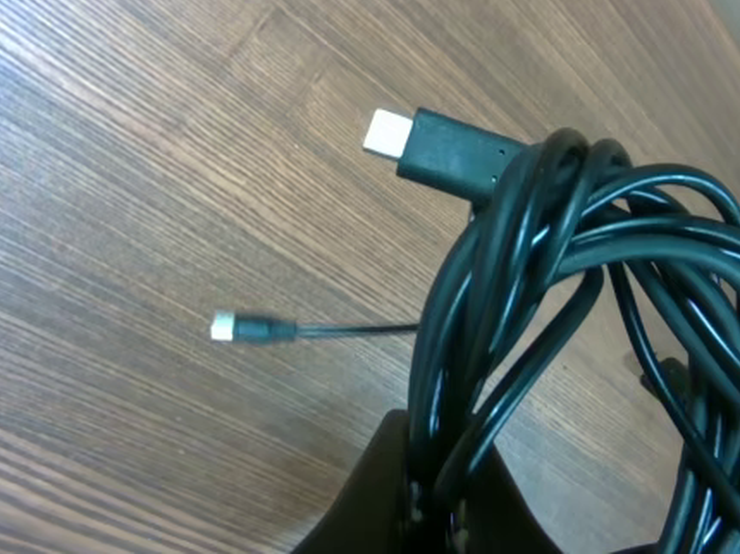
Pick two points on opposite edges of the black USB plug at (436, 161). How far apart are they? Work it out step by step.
Physical span ≈ 1.2 cm
Endpoints: (428, 185), (453, 119)
Apparent span = √((453 - 428)² + (185 - 119)²) = 71 px
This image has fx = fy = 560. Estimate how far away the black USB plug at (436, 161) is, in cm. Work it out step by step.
Depth = focal length · physical span / apparent span = 560 · 1.2 / 71 = 9.5 cm
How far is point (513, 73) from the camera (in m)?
0.361
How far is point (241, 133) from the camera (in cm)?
27.0
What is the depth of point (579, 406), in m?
0.387
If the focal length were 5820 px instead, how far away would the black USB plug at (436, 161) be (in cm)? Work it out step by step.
Depth = focal length · physical span / apparent span = 5820 · 1.2 / 71 = 98.4 cm
